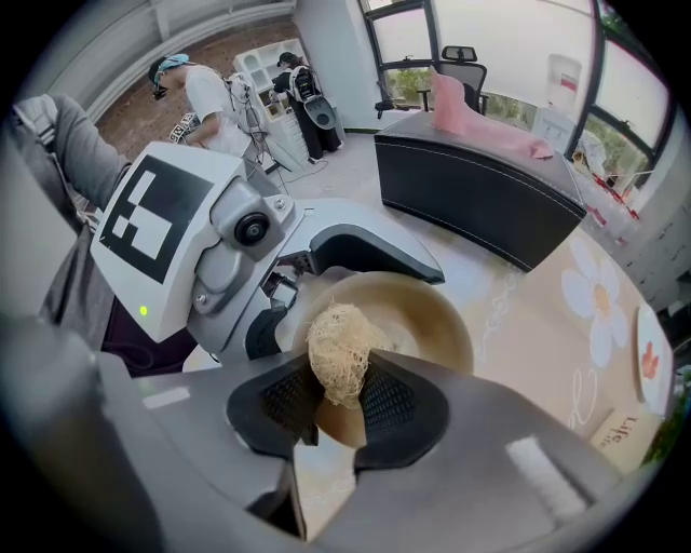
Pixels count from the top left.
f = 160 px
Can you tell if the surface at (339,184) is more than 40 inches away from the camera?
Yes.

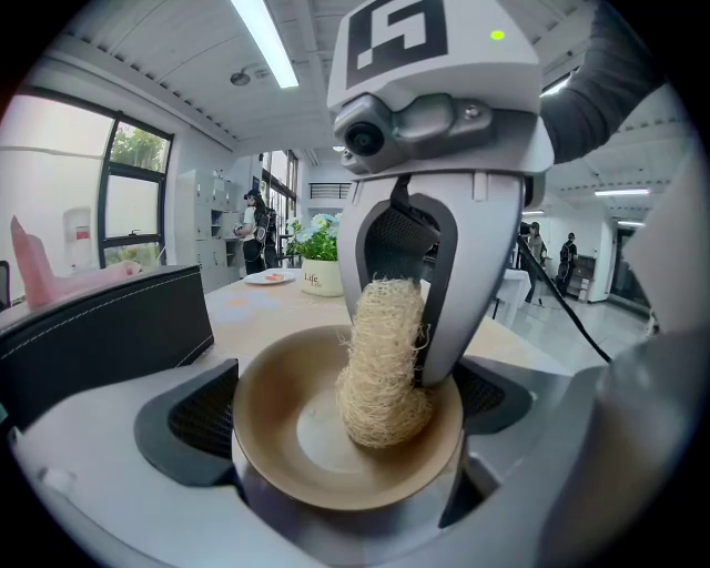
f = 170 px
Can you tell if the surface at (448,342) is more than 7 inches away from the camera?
No.

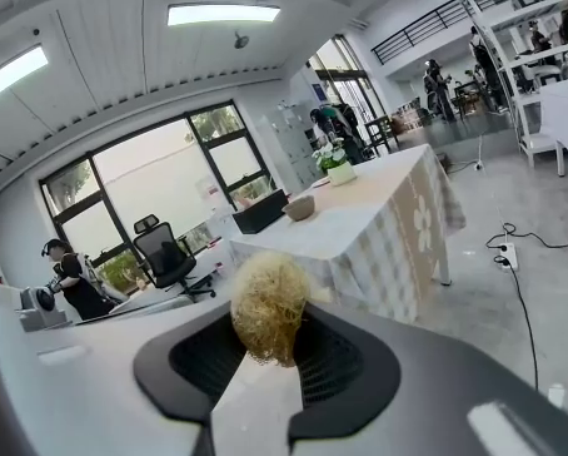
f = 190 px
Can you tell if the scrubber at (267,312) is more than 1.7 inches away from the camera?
Yes.

